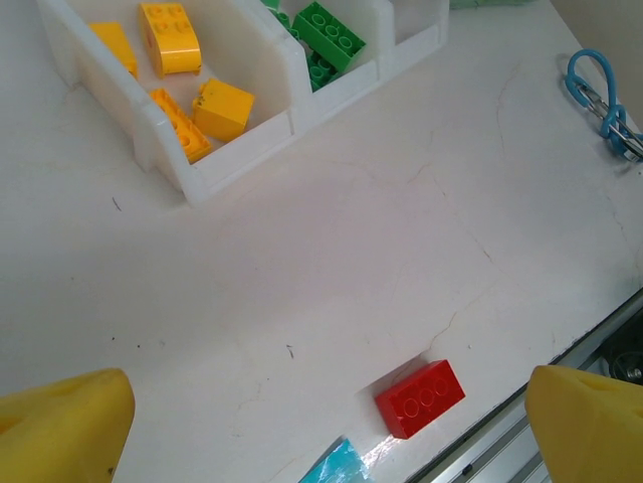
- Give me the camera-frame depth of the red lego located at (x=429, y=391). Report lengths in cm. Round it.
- Roughly 30 cm from the viewpoint.
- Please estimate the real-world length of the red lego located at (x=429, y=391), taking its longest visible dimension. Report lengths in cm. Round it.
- It measures roughly 6 cm.
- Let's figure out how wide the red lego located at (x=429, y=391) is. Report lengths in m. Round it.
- Close to 0.04 m.
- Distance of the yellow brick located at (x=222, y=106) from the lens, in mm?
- About 303 mm.
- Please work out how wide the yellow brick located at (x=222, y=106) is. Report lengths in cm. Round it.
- Something like 4 cm.
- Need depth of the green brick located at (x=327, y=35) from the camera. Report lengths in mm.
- The camera is 355 mm from the green brick located at (x=327, y=35).
